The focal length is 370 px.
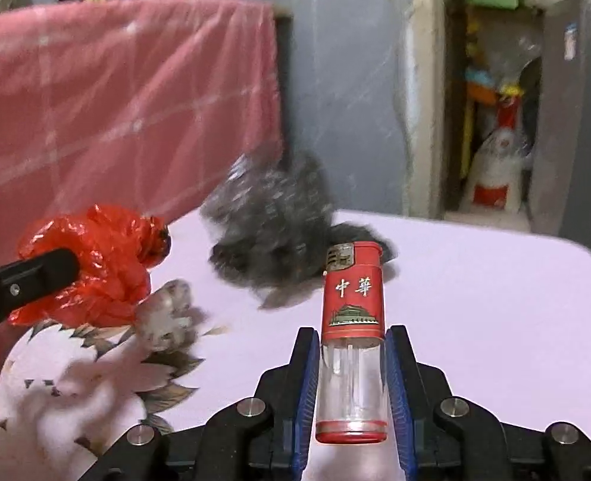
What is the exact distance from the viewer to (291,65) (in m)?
0.606

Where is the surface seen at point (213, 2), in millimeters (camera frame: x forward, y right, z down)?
(393, -117, -304)

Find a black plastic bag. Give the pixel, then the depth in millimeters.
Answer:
(278,226), 250 millimeters

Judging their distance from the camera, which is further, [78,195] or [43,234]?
[78,195]

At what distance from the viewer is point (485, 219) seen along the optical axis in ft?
4.209

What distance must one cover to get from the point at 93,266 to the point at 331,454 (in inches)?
5.40

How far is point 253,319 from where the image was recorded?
0.247m

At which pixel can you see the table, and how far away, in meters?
[499,322], 0.206 meters

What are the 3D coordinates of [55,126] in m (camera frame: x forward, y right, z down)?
(0.262, -0.217, -0.098)

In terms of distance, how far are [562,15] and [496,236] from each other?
2.995 feet

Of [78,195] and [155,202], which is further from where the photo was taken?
[155,202]

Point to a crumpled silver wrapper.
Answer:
(168, 315)

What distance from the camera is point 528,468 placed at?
0.054 m

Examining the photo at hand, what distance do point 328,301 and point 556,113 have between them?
3.724 feet

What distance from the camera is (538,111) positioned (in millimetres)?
1049

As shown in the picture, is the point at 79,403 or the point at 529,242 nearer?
the point at 79,403

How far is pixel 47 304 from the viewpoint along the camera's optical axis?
136 millimetres

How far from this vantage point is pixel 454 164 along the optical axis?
50.82 inches

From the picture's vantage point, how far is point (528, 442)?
0.059 meters

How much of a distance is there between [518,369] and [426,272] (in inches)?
4.45
